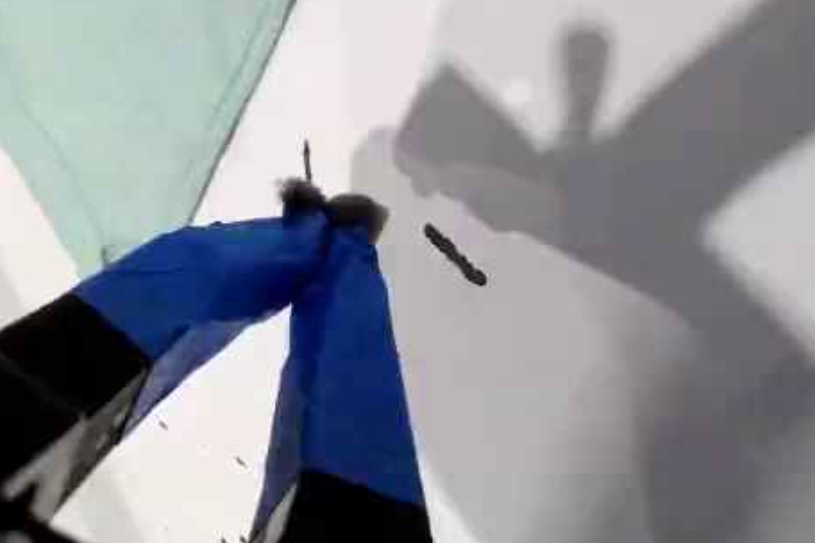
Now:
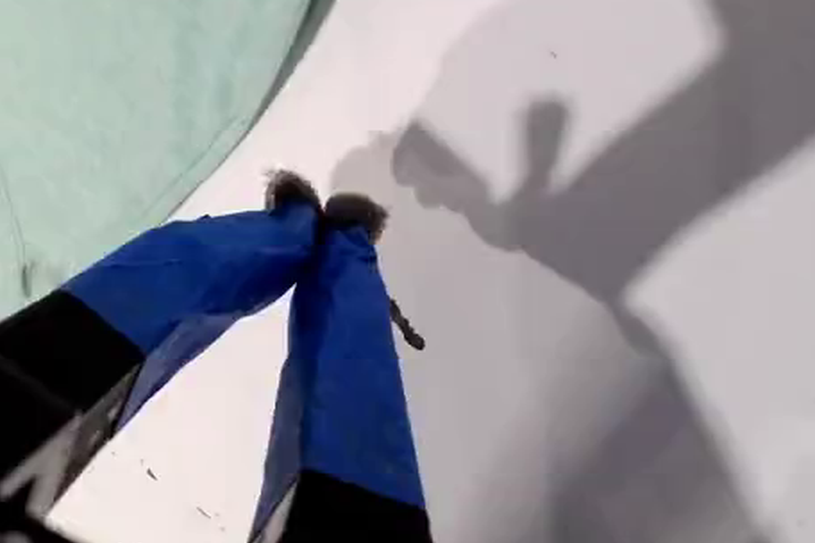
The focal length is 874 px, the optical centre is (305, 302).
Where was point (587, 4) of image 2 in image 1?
out of view
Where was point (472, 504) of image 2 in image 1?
[555, 456]
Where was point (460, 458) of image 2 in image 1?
[534, 407]
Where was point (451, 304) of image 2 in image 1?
[498, 240]
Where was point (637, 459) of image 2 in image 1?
[726, 380]
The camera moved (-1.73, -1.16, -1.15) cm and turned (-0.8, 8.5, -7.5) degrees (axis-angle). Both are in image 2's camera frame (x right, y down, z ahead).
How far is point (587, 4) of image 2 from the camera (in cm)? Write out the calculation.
In image 1: out of view, so can't triangulate
Estimated depth: about 15.5 cm
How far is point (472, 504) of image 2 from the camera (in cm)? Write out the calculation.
In image 1: (555, 456)
Lens distortion: small
Corrected for the turn = (555, 456) rotated by (0.8, -8.5, 7.5) degrees = (399, 461)
Parallax in x = 399 - 472 = -73 px
Pixels from centre = 399 - 305 = 94 px
Depth = (focal length * move right - pixels from centre * move ahead) / parallax = (874 * (-1.73) - 94 * (-1.15)) / (-73) = (-1512.02 - (-108.1)) / (-73) = -1403.92 / (-73) = 19.2 cm
